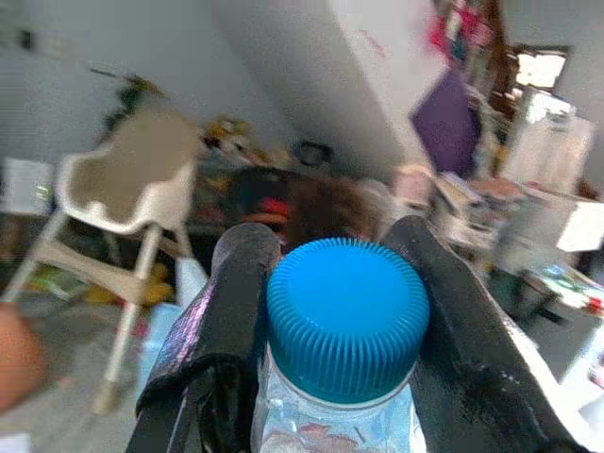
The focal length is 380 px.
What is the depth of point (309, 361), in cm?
6.3
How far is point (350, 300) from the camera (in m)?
0.067
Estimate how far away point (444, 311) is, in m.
0.064
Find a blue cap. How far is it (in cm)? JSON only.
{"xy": [349, 309], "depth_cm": 6.5}
